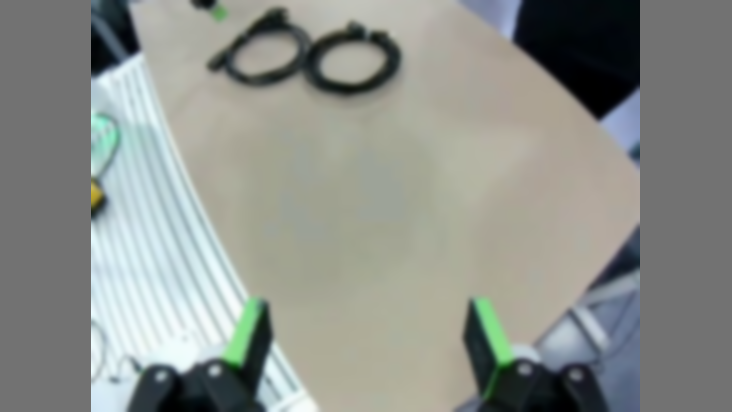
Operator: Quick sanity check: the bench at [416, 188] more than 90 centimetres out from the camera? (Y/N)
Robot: N
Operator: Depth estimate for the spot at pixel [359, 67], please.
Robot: 54.3 centimetres
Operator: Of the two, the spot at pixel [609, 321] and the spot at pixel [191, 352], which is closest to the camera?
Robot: The spot at pixel [191, 352]
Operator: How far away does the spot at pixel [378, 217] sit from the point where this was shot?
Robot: 44.2 centimetres
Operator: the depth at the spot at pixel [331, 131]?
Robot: 49.5 centimetres
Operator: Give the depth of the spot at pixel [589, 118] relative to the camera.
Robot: 49.8 centimetres
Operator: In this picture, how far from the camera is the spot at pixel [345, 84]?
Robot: 50.9 centimetres
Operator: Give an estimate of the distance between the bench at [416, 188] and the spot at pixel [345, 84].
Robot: 19.5 centimetres
